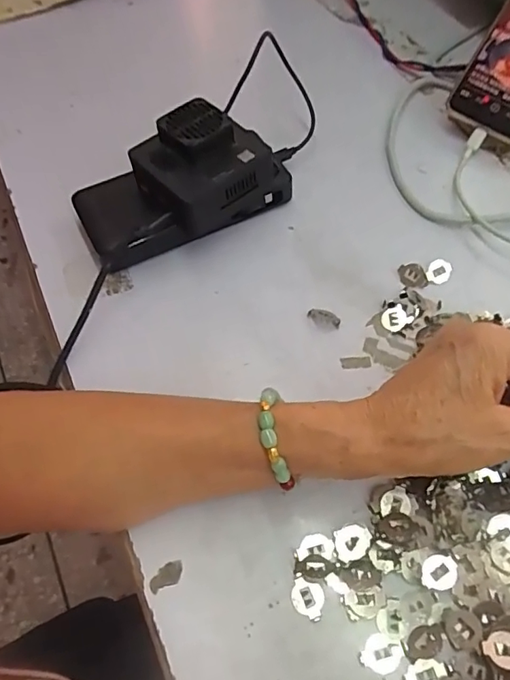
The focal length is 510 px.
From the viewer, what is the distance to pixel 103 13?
644 mm

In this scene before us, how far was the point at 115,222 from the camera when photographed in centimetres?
37.7

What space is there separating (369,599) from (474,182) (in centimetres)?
32.2

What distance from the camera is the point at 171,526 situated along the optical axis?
28.0cm

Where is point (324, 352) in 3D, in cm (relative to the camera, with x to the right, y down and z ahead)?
(4.6, 0.9, 33.8)

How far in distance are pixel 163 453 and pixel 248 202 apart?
0.20m

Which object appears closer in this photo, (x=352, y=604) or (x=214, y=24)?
(x=352, y=604)

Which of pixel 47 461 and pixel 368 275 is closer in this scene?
pixel 47 461

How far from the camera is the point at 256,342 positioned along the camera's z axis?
0.35 m

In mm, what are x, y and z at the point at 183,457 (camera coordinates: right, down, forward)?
(-35, 59, 251)

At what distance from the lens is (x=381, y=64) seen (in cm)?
51.5

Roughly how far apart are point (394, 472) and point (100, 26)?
657 millimetres

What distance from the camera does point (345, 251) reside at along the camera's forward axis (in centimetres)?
38.5

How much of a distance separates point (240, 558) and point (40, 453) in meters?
0.12

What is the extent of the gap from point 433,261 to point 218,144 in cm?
16.8

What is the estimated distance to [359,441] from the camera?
0.762ft

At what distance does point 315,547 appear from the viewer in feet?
0.88

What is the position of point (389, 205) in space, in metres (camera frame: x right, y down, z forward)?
(0.107, -0.105, 0.412)

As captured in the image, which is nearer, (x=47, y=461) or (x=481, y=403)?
(x=481, y=403)

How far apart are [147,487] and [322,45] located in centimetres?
52.6

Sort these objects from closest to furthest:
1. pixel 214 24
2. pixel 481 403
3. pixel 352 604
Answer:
pixel 481 403 → pixel 352 604 → pixel 214 24

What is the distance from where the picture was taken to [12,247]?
161.6 centimetres

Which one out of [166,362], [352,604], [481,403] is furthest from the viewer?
[166,362]
